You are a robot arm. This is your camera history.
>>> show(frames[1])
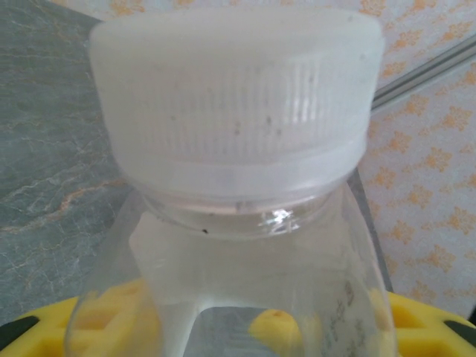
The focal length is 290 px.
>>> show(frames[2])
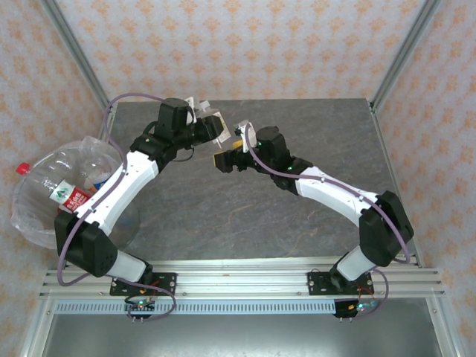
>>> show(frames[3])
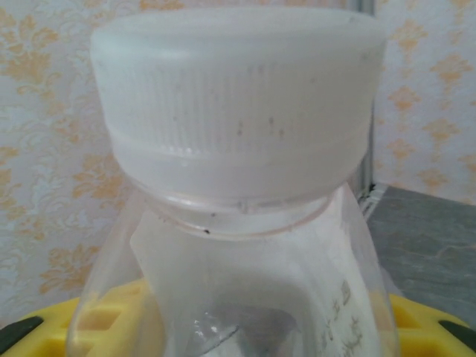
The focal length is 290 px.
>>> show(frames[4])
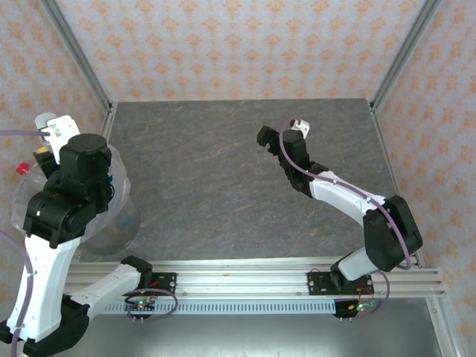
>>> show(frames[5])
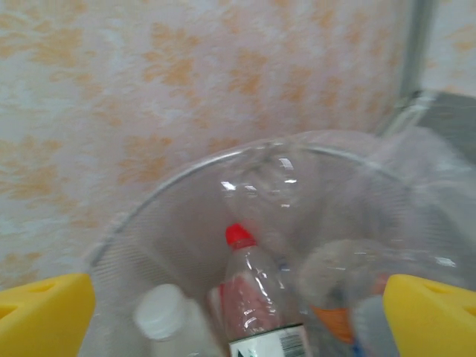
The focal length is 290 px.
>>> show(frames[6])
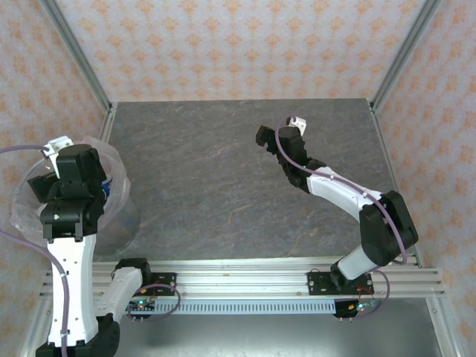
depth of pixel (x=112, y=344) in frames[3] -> 5.5 cm
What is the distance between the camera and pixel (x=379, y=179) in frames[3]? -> 75.4 cm
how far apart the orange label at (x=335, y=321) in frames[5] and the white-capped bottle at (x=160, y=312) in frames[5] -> 13.8 cm
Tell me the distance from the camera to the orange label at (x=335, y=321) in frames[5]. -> 23.0 cm
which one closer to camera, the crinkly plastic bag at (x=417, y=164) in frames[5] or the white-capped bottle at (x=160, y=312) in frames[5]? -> the crinkly plastic bag
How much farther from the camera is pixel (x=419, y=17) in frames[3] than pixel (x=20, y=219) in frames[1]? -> 21.1 cm
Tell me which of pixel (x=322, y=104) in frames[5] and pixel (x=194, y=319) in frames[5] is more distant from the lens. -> pixel (x=322, y=104) in frames[5]
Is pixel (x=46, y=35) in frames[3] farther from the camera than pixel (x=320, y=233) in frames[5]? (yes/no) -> no
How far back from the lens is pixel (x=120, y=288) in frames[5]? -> 22.8 cm
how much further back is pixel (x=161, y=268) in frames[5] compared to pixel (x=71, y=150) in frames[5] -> 4.8 cm
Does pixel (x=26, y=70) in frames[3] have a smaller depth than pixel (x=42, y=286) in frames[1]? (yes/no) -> yes
